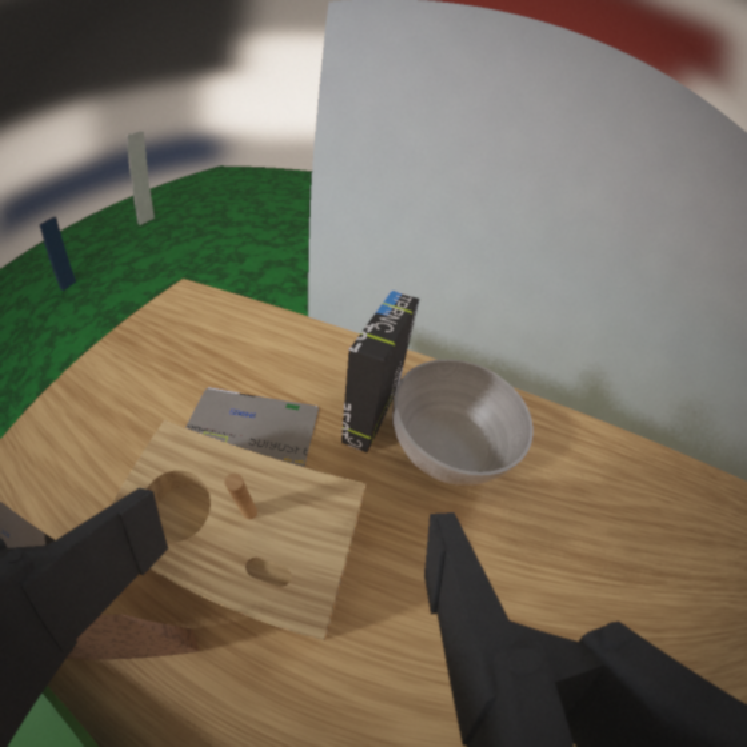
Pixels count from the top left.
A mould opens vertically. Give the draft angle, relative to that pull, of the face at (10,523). 0°
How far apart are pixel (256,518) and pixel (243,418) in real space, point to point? 9.5cm
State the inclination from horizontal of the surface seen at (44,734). 0°
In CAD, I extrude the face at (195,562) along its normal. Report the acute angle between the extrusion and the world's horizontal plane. 90°
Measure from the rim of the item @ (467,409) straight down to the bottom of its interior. 3.3cm
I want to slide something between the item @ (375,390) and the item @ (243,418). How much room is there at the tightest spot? 1.9cm
